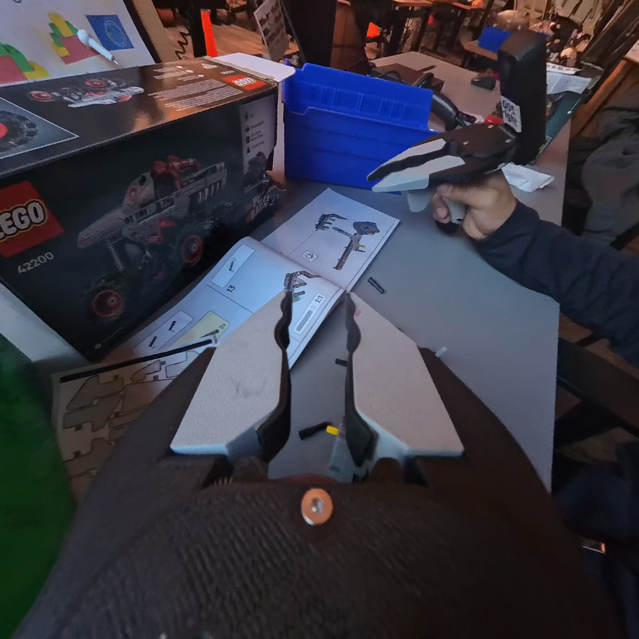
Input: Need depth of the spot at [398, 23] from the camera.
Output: about 339.6 cm
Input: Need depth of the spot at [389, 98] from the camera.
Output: about 50.8 cm
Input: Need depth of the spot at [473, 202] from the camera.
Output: about 33.1 cm
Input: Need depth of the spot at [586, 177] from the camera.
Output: about 80.0 cm
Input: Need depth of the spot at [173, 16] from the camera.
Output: about 259.6 cm
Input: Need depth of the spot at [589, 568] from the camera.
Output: about 22.1 cm
